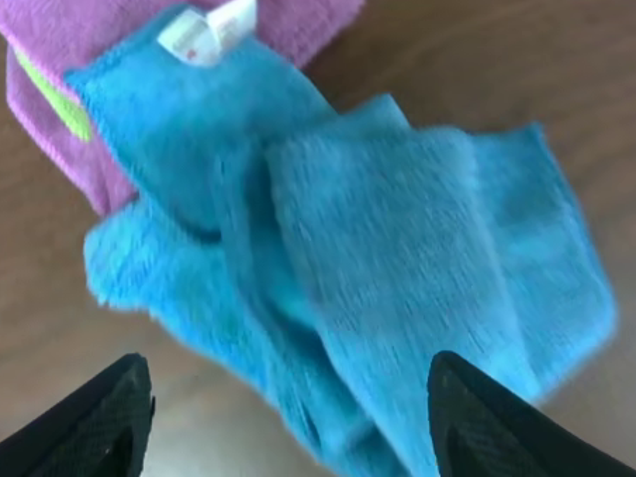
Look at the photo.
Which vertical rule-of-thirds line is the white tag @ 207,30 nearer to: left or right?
left
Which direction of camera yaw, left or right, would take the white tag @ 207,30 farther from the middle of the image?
right
